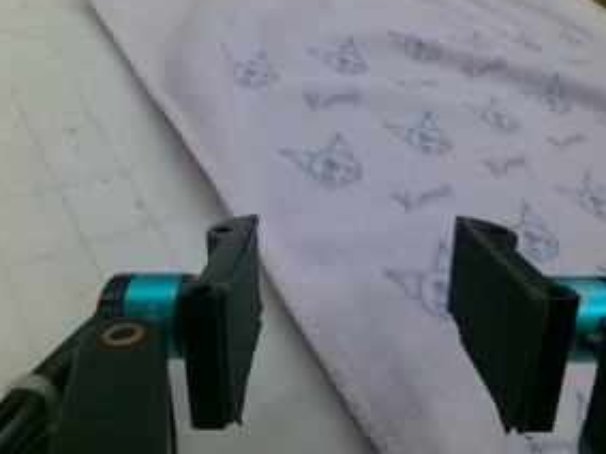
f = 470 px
Based on this photo, what's the distance between the towel located at <457, 103> and the spot at pixel <131, 221> (cm)? Return JSON. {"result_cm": 17.4}
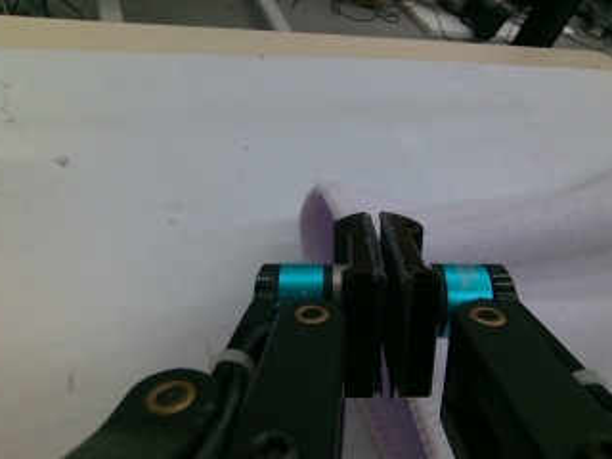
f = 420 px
Based on this photo, what's the distance between the spot at pixel <350, 102> and the spot at pixel <261, 100> (cm)? Return JSON. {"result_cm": 6.0}
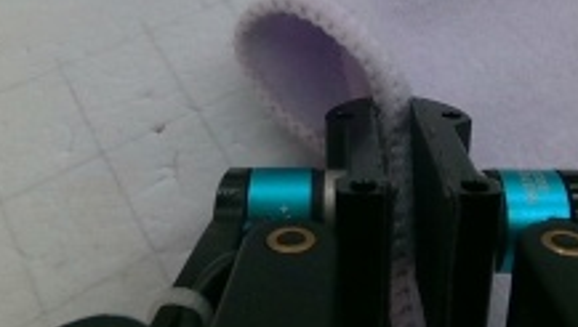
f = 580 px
Based on this photo, what's the distance between the spot at pixel <198, 216> and the spot at pixel <177, 253> (cm)? Return JSON. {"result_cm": 0.8}
